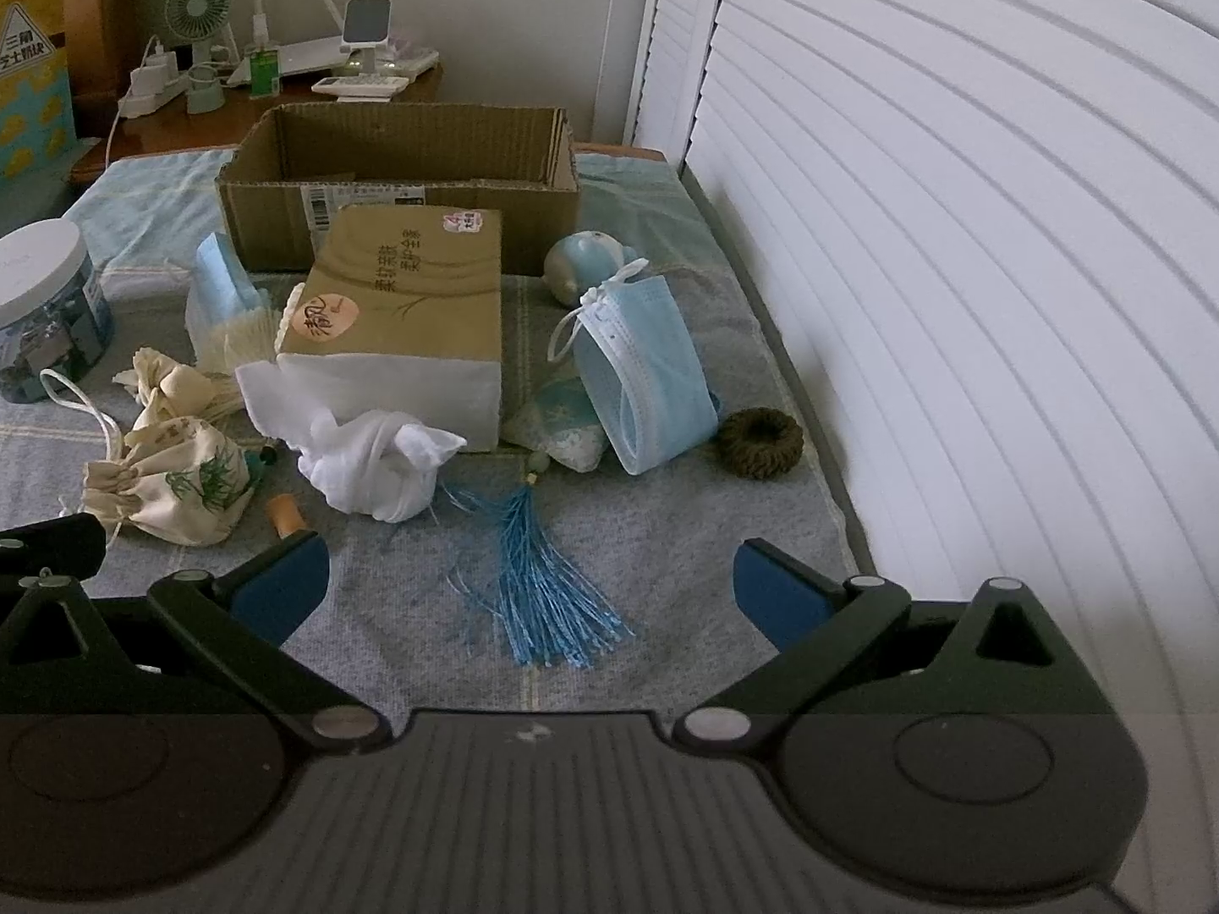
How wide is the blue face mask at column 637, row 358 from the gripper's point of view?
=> About 5.5 cm.
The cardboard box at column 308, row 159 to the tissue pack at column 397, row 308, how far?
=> About 26.4 cm.
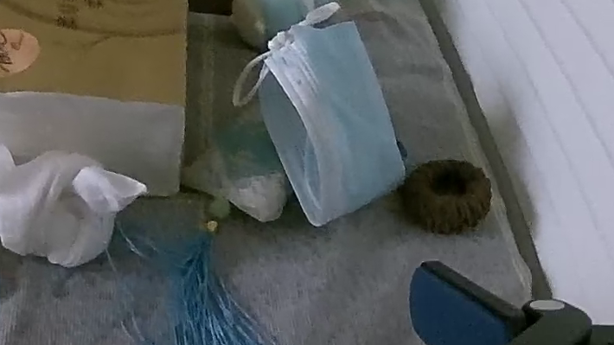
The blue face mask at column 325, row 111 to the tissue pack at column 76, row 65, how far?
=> About 10.5 cm.
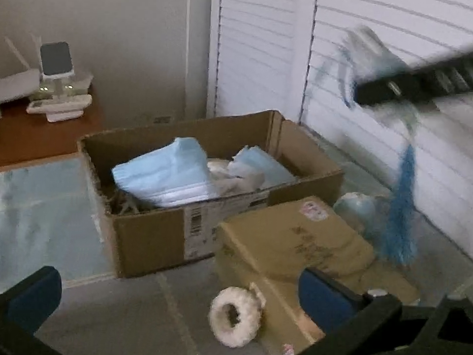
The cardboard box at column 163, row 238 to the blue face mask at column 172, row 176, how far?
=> About 4.9 cm.
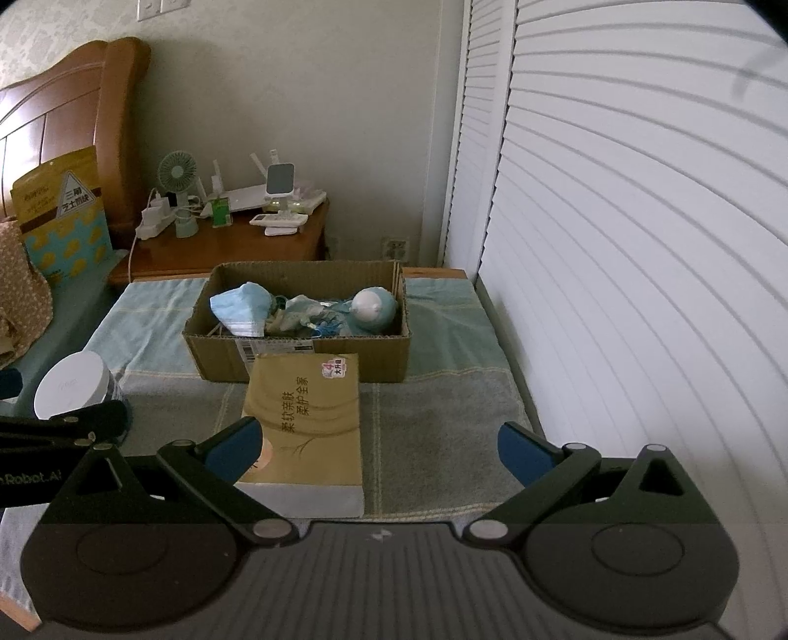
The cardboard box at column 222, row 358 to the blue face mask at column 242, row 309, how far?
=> About 5.8 cm.
